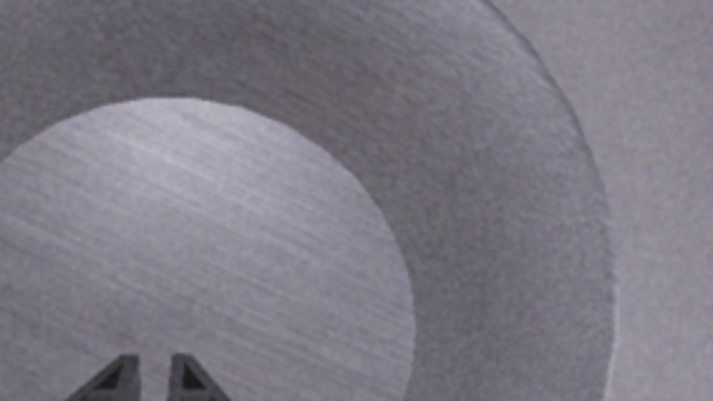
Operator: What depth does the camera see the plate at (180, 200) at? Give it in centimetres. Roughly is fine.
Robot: 15cm.
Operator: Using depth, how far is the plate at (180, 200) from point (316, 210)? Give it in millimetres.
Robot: 28mm.
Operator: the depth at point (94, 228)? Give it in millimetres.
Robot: 143mm.
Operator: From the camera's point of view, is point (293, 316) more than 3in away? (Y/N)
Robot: Y.
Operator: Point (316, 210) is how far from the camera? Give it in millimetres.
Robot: 153mm.
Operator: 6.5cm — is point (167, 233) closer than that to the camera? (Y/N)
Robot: N.
